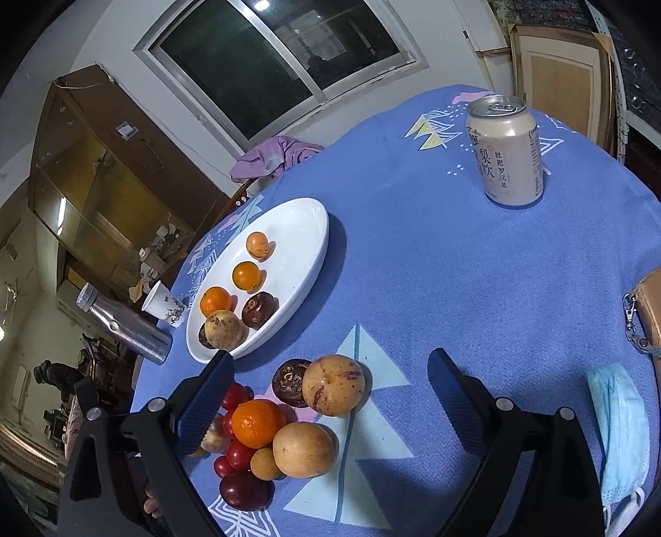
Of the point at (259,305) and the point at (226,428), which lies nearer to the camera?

the point at (226,428)

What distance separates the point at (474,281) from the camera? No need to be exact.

171 millimetres

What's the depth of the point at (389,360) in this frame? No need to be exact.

176 millimetres

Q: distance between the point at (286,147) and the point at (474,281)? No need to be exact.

1030 millimetres

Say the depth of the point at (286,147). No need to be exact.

969 millimetres

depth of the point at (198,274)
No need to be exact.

523 millimetres

